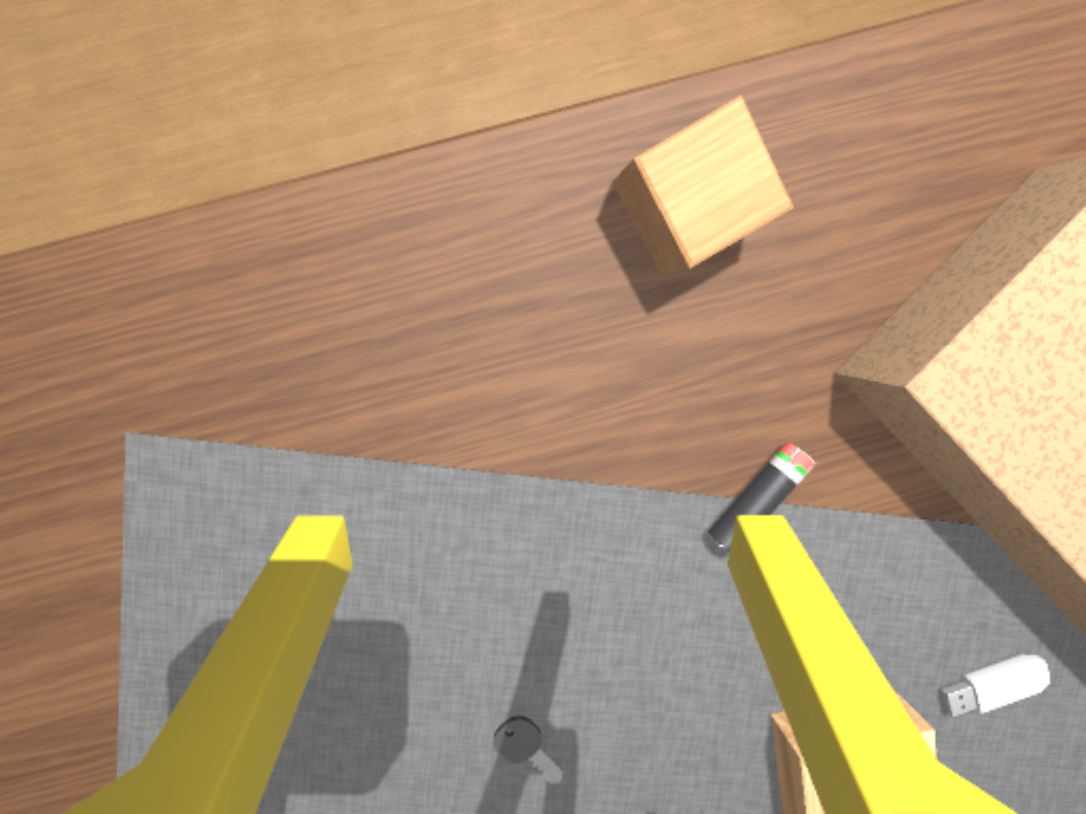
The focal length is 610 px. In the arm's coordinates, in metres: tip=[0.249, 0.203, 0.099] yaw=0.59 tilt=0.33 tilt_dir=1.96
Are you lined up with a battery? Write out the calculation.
Battery: at (764, 490)
Going straight down, the gripper lands at: (517, 413)
Error right in the image ≈ 0.100 m
Error up in the image ≈ -0.031 m
Image right, in the arm's axes = (cos(yaw), sin(yaw)) = (cos(0.59), sin(0.59)) = (0.831, 0.556)
Image up, in the arm's axes = (-sin(yaw), cos(yaw)) = (-0.556, 0.831)
Move = error right * image right + error up * image up = 0.100 * (0.831, 0.556) + (-0.031) * (-0.556, 0.831) = (0.100, 0.030) m
New position = tip + move = (0.249, 0.203) + (0.100, 0.030) = (0.349, 0.233) m
Distance to move = sqrt(0.100^2 + 0.030^2) = 0.104 m
Lined up (within 0.02 m)? 0.104 >= 0.02, so no
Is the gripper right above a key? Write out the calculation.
Key: at (524, 747)
Going straight down, the gripper lands at: (517, 413)
Error right in the image ≈ 0.002 m
Error up in the image ≈ -0.149 m
Image right, in the arm's axes = (cos(yaw), sin(yaw)) = (cos(0.59), sin(0.59)) = (0.831, 0.556)
Image up, in the arm's axes = (-sin(yaw), cos(yaw)) = (-0.556, 0.831)
Move = error right * image right + error up * image up = 0.002 * (0.831, 0.556) + (-0.149) * (-0.556, 0.831) = (0.085, -0.123) m
New position = tip + move = (0.249, 0.203) + (0.085, -0.123) = (0.334, 0.080) m
Distance to move = sqrt(0.085^2 + (-0.123)^2) = 0.150 m
Lined up (within 0.02 m)? 0.150 >= 0.02, so no
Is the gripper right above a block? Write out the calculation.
Block: at (703, 189)
Going straight down, the gripper lands at: (517, 413)
Error right in the image ≈ 0.060 m
Error up in the image ≈ 0.080 m
Image right, in the arm's axes = (cos(yaw), sin(yaw)) = (cos(0.59), sin(0.59)) = (0.831, 0.556)
Image up, in the arm's axes = (-sin(yaw), cos(yaw)) = (-0.556, 0.831)
Move = error right * image right + error up * image up = 0.060 * (0.831, 0.556) + 0.080 * (-0.556, 0.831) = (0.005, 0.100) m
New position = tip + move = (0.249, 0.203) + (0.005, 0.100) = (0.254, 0.303) m
Distance to move = sqrt(0.005^2 + 0.100^2) = 0.100 m
Lined up (within 0.02 m)? 0.100 >= 0.02, so no
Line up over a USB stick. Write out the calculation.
USB stick: at (997, 685)
Going straight down, the gripper lands at: (517, 413)
Error right in the image ≈ 0.216 m
Error up in the image ≈ -0.125 m
Image right, in the arm's axes = (cos(yaw), sin(yaw)) = (cos(0.59), sin(0.59)) = (0.831, 0.556)
Image up, in the arm's axes = (-sin(yaw), cos(yaw)) = (-0.556, 0.831)
Move = error right * image right + error up * image up = 0.216 * (0.831, 0.556) + (-0.125) * (-0.556, 0.831) = (0.249, 0.016) m
New position = tip + move = (0.249, 0.203) + (0.249, 0.016) = (0.498, 0.219) m
Distance to move = sqrt(0.249^2 + 0.016^2) = 0.250 m
Lined up before moving (within 0.02 m)? 0.250 >= 0.02, so no
